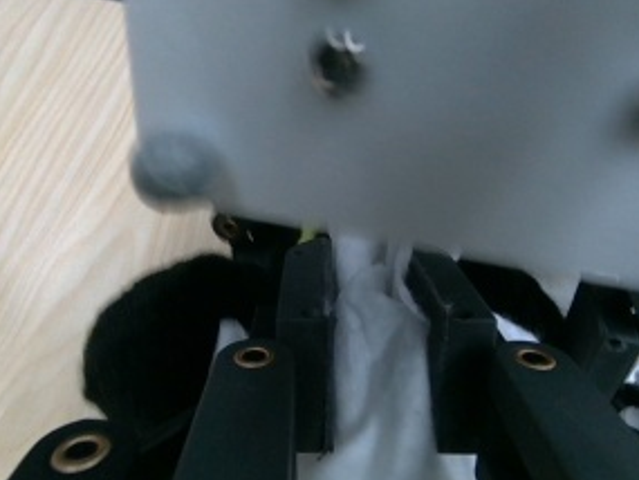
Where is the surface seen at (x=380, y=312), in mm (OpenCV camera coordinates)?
(11, 13, 87)

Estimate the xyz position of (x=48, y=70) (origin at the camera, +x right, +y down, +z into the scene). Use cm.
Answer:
(-18.3, -11.4, 32.8)

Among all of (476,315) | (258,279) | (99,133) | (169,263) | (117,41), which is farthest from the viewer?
(117,41)

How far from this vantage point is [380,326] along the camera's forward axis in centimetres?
8.6

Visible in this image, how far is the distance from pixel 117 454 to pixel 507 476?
5.1cm

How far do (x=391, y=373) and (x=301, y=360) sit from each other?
1.7 centimetres

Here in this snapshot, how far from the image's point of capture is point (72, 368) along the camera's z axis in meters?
0.217

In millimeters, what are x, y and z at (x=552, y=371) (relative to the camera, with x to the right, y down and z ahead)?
(32, 18, 67)

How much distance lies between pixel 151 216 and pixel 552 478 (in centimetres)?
25.4

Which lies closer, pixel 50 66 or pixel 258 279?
pixel 258 279

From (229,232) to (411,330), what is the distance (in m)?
0.057

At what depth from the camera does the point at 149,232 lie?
0.873 feet

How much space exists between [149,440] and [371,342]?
3.9 centimetres

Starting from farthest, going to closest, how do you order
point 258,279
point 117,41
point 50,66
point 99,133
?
point 117,41, point 50,66, point 99,133, point 258,279

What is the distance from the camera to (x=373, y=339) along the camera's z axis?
0.085 meters

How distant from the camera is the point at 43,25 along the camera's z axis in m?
0.354

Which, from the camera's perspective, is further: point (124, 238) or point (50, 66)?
point (50, 66)

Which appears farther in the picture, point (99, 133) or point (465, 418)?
point (99, 133)

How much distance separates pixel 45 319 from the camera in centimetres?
22.8

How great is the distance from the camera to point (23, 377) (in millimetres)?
211

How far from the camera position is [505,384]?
0.066 m

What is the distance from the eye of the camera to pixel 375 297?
0.088 meters
